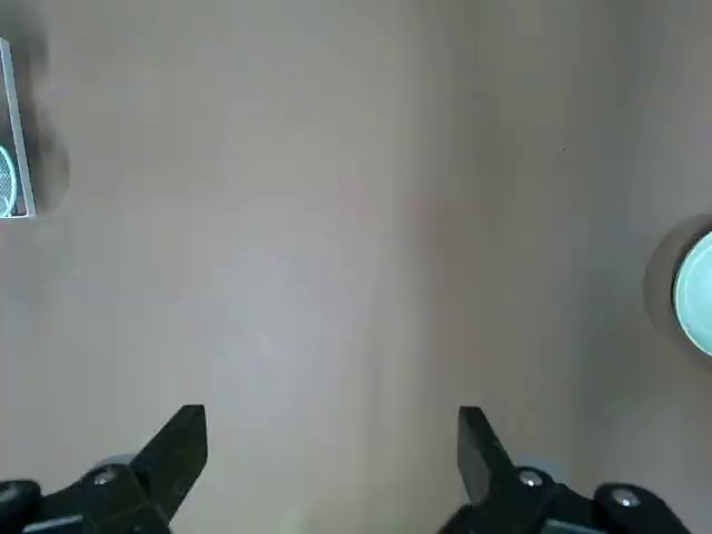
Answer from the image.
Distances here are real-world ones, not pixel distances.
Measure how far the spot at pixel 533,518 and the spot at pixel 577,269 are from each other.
56.6 centimetres.
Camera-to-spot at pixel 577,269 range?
58.0 centimetres.
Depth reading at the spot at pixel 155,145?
56.5 centimetres.
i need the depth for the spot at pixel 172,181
57.1 centimetres.
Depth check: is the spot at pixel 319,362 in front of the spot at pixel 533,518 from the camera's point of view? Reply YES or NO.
NO.
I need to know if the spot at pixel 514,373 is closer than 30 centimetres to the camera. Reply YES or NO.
NO.
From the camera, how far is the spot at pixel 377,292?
58.7 centimetres.
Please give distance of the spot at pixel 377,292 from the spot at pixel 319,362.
12.7 centimetres.
